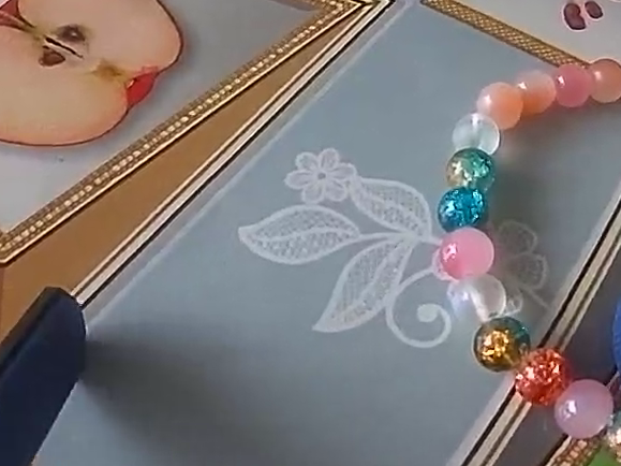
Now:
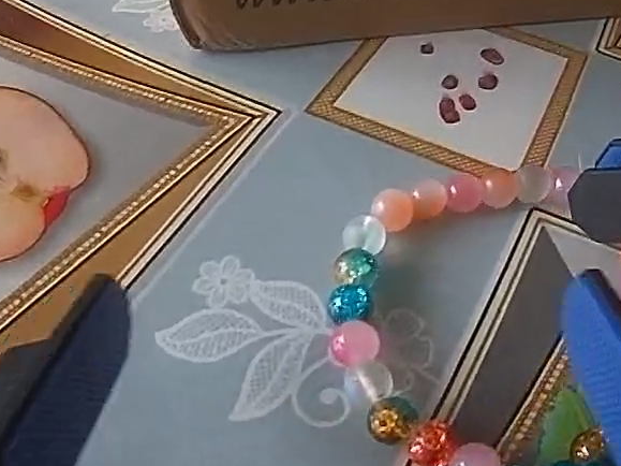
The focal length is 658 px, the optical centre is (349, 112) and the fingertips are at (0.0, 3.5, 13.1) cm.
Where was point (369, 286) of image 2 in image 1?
[485, 191]
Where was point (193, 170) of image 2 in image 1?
[295, 55]
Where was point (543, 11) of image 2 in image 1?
out of view
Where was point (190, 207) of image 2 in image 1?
[288, 94]
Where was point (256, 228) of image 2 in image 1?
[360, 120]
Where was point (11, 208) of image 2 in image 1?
[91, 89]
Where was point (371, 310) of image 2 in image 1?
[485, 219]
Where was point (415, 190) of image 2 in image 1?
[523, 81]
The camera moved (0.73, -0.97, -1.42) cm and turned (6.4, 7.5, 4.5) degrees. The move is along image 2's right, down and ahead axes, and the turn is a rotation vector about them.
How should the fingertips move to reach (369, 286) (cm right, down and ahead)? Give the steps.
Match in image 1: (485, 191)
Lens distortion: small
With the camera's turn undone = (485, 191) rotated by (-6.4, -7.5, -4.5) degrees = (407, 257)
Disparity in x = 407 − 369 = 38 px
Pixels from centre = 407 − 349 = 58 px
Depth = (focal length × move right − pixels from centre × move ahead) / disparity = (658 × 0.73 − 58 × (-1.42)) / 38 = (480.34 − (-82.36)) / 38 = 562.7 / 38 = 14.8 cm
Right of the camera = (x − centre x) × depth / focal length = (369 − 349) × 14.8 / 658 = 0.4 cm
Down from the camera = (y − centre y) × depth / focal length = (286 − 112) × 14.8 / 658 = 3.9 cm
From the fingertips = (right, down, depth) − fingertips = (0.4, 3.9, 14.8) − (0.0, 3.5, 13.1) = (0.4, 0.4, 1.7) cm
Is that point where the fingertips would close? no
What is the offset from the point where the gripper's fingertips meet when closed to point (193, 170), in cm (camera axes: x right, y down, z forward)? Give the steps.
Match in image 1: (295, 55)
Lens distortion: small
With the camera's turn undone = (295, 55) rotated by (-6.4, -7.5, -4.5) degrees = (206, 136)
Disparity in y = 136 − 170 = -34 px
Pixels from centre = 136 − 112 = 24 px
Depth = (focal length × move down − pixels from centre × move ahead) / disparity = (658 × (-0.97) − 24 × (-1.42)) / (-34) = (-638.26 − (-34.08)) / (-34) = -604.18 / (-34) = 17.8 cm
Right of the camera = (x − centre x) × depth / focal length = (193 − 349) × 17.8 / 658 = -4.2 cm
Down from the camera = (y − centre y) × depth / focal length = (170 − 112) × 17.8 / 658 = 1.6 cm
From the fingertips = (right, down, depth) − fingertips = (-4.2, 1.6, 17.8) − (0.0, 3.5, 13.1) = (-4.2, -1.9, 4.7) cm
Is that point where the fingertips would close? no
